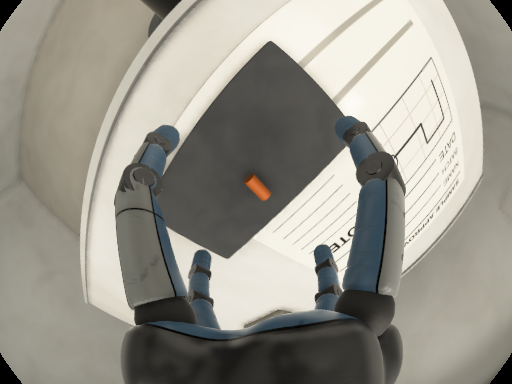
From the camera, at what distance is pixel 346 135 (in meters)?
0.087

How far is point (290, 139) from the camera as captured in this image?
0.217 metres

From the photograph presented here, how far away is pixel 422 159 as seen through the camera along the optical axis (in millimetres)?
263

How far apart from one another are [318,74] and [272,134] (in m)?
0.103

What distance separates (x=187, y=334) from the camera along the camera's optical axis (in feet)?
0.101

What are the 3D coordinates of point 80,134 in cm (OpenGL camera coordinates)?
(-123.7, 40.5, -81.1)

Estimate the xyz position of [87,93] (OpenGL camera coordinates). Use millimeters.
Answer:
(-1097, 641, -694)

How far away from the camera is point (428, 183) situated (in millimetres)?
296

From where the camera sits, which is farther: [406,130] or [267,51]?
[406,130]

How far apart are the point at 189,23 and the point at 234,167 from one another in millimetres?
202

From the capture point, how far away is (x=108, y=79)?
0.693 meters

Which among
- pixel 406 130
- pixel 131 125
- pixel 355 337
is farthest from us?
pixel 406 130

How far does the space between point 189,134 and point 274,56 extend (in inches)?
5.38

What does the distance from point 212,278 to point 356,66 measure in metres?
0.471

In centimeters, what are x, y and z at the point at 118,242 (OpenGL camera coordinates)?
(-4.4, -1.6, -4.5)

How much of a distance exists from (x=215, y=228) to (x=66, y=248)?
6.665 feet

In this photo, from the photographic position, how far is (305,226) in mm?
308

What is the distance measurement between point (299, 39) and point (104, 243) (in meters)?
0.514

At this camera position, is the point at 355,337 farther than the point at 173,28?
No

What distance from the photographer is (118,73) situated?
69.2cm

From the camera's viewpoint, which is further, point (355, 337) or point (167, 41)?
point (167, 41)

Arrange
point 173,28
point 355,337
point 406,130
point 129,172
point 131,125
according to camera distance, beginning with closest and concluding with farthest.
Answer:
point 355,337 < point 129,172 < point 173,28 < point 131,125 < point 406,130

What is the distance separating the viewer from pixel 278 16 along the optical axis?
5.82 inches
